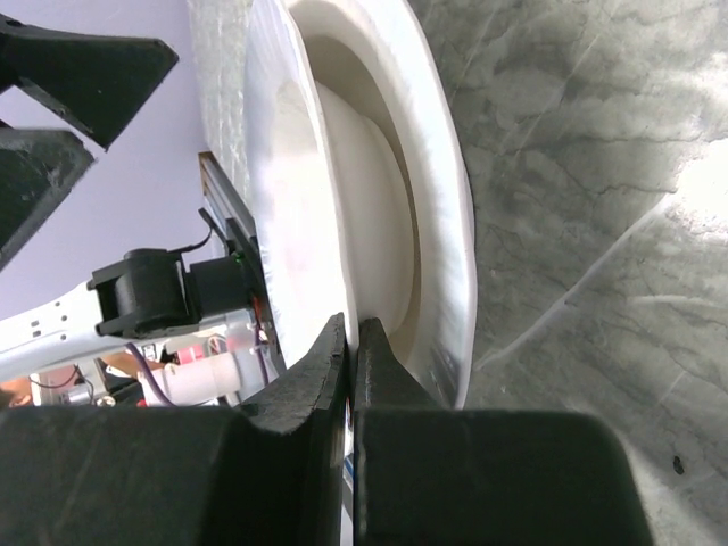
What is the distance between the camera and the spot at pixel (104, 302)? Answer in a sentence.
The spot at pixel (104, 302) lies at roughly 428 mm from the camera.
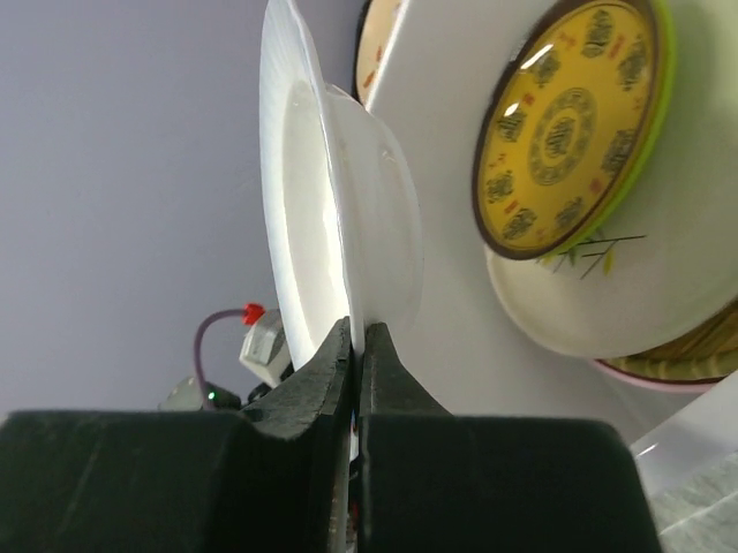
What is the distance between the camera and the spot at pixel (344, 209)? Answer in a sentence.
The spot at pixel (344, 209) lies at roughly 127 mm from the camera.
